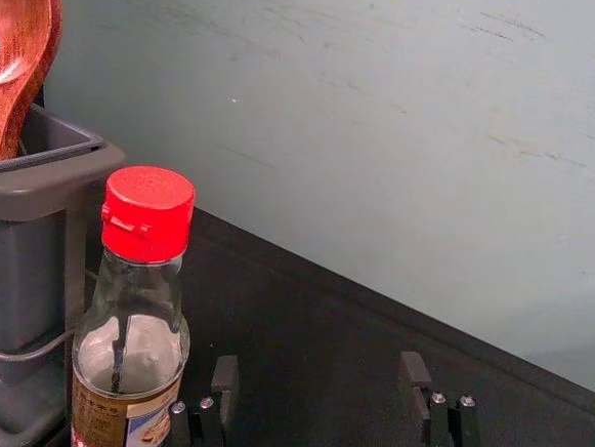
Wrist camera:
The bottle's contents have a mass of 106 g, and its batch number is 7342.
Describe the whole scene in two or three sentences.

A clear bottle with a red cap stands at the left, next to a grey container with a reddish-brown wooden utensil in it. Behind a dark surface is a pale, scuffed wall. Two dark gripper fingers reach in from the bottom of the picture.

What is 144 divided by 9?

144 divided by 9 is 16.

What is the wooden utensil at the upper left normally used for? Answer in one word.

Stirring

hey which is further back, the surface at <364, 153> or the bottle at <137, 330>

the surface at <364, 153>

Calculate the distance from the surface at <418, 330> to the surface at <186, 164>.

22.5 inches

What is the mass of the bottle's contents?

The bottle's contents have a mass of 106 g.

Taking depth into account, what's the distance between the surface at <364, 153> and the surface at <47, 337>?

22.1 inches

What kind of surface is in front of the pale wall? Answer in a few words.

A flat black surface

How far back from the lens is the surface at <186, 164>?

31.2 inches

